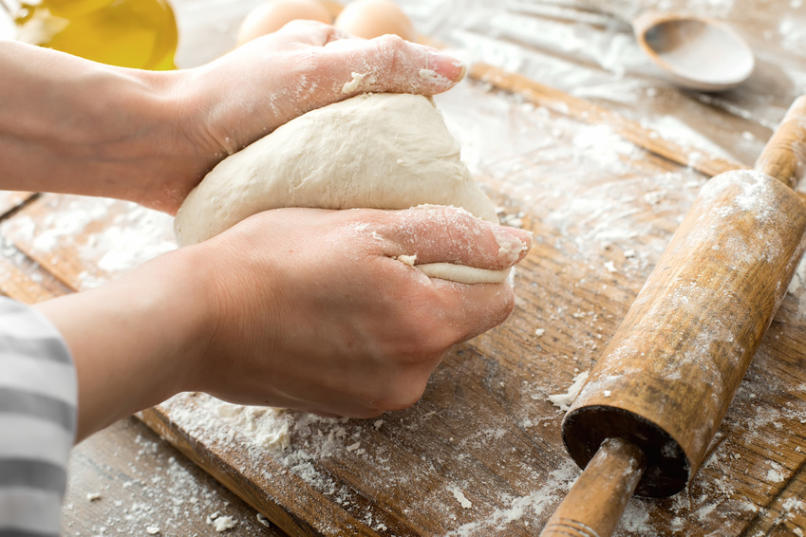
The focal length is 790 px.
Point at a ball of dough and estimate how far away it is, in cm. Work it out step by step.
Position in the image: (343, 168)
Edges: (192, 191), (457, 157)
Size in pixels = √((457 − 192)² + (191 − 157)²) = 267 px
Actual size ≈ 13.5 cm
Depth = focal length × actual size / size in pixels = 790 × 13.5 / 267 = 39.9 cm
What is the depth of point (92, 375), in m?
0.295
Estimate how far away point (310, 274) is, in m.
0.358
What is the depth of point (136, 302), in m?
0.320
